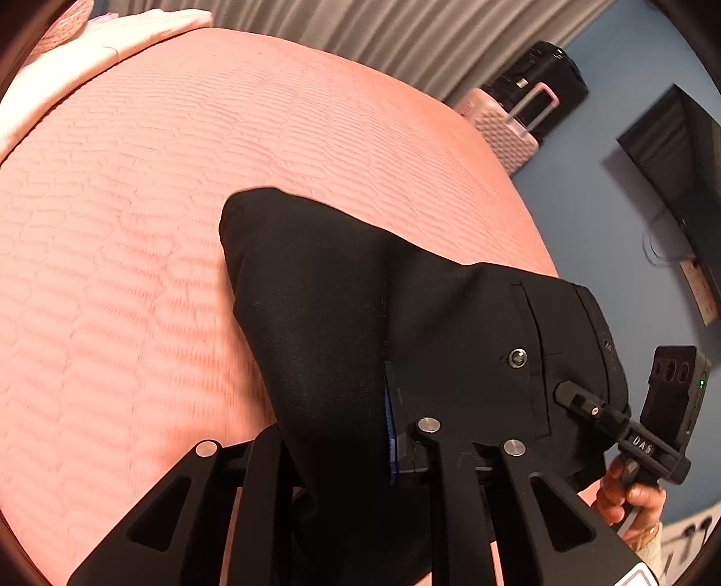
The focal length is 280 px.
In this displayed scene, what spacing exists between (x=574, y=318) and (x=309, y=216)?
8.71 inches

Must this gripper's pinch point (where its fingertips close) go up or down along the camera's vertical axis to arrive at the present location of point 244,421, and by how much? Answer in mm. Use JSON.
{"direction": "down", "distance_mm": 35}

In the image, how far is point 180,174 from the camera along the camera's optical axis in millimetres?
192

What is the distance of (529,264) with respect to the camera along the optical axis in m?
0.466

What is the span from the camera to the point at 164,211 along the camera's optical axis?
0.563 ft

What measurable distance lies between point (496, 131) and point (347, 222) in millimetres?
1263

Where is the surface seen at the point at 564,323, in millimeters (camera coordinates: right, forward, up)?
(162, 181, -17)

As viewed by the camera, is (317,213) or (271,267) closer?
(271,267)

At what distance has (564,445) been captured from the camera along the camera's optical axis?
141mm

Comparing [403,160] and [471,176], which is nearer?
[403,160]

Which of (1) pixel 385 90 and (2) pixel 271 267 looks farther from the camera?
(1) pixel 385 90

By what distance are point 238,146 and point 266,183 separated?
0.066 m

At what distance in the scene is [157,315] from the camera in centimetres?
14.2

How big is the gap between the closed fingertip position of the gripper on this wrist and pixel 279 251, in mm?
76

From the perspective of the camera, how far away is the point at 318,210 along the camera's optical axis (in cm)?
16.8

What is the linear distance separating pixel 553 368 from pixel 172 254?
0.933 ft

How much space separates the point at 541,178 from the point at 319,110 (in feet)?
4.032

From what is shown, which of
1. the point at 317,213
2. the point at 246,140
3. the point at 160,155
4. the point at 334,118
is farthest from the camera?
the point at 334,118

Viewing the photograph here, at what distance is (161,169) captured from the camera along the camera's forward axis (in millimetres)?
184

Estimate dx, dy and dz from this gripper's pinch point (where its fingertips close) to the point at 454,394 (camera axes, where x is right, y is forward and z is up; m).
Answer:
(0.053, 0.016, -0.017)

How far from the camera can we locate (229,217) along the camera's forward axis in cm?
15.4

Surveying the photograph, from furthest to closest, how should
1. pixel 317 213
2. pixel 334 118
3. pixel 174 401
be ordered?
pixel 334 118 > pixel 317 213 > pixel 174 401

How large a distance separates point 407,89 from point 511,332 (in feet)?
2.957

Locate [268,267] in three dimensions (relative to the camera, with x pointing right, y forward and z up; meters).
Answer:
(-0.047, 0.132, 0.017)

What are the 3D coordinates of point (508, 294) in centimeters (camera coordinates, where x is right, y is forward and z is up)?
(11.0, 19.0, 0.6)

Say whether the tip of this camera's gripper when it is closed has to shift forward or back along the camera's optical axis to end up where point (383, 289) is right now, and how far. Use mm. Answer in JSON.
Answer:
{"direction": "forward", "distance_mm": 24}

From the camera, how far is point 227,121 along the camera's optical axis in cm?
25.1
